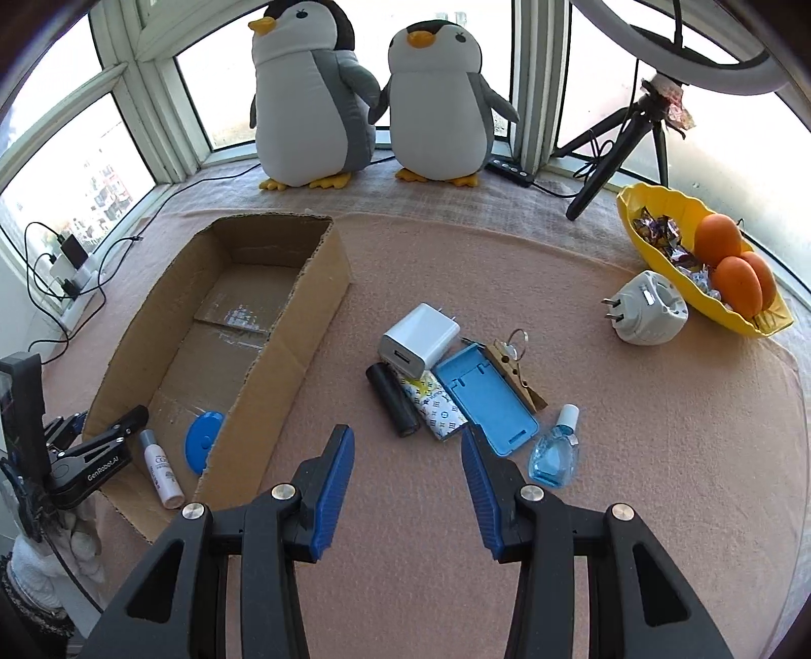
Does nudging the white cap at <570, 412> on its left side, as the camera sees it, move it farther or closer, relative to the white charger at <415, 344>?
farther
Going straight to the white charger from the white cap at <570, 412>, does the wrist move toward the image's left or right side?
left
